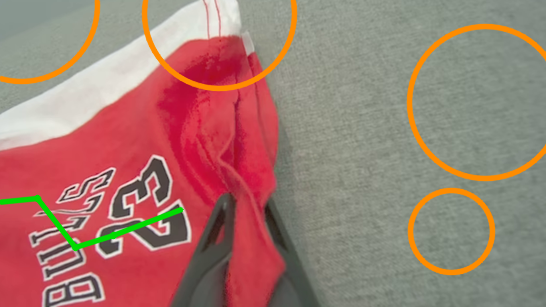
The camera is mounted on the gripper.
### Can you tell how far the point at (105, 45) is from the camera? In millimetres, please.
230

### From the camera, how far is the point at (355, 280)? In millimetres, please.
105

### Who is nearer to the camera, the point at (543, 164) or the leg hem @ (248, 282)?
leg hem @ (248, 282)

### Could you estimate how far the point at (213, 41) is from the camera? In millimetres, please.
133

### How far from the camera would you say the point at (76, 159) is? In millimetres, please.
136

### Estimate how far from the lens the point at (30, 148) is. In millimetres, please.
144

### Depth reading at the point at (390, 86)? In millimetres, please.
147

